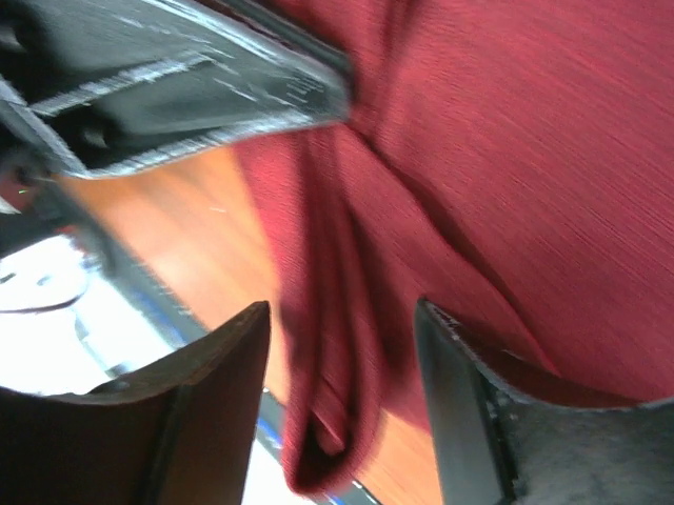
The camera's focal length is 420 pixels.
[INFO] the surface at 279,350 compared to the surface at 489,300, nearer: The surface at 489,300.
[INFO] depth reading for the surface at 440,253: 127 millimetres.
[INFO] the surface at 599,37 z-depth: 77 millimetres.
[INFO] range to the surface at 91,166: 118 millimetres.
